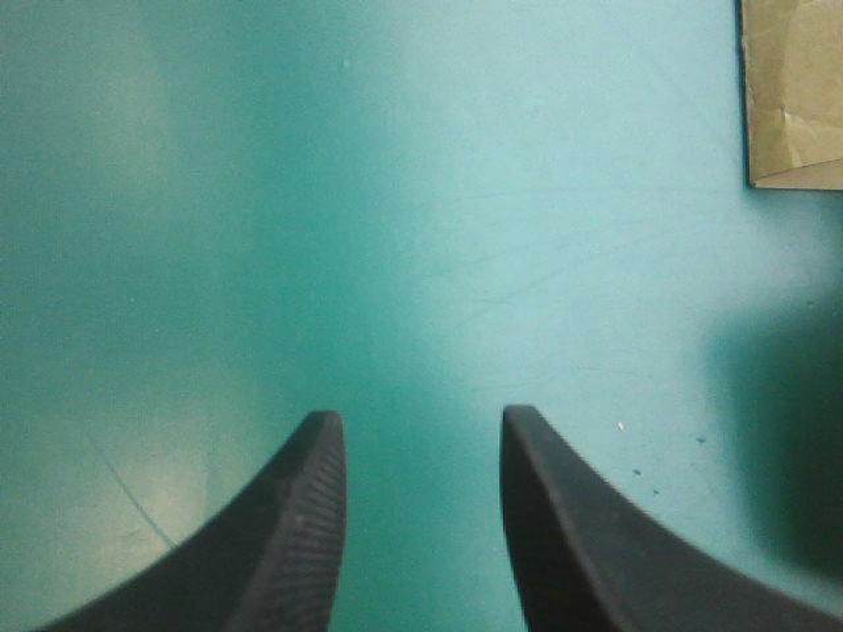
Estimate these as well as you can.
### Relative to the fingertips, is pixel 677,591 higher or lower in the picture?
lower

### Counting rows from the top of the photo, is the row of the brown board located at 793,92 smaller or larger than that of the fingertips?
smaller

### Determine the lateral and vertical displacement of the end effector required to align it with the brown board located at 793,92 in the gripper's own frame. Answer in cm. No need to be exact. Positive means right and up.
16, 5

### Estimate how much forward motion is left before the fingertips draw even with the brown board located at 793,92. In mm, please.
180

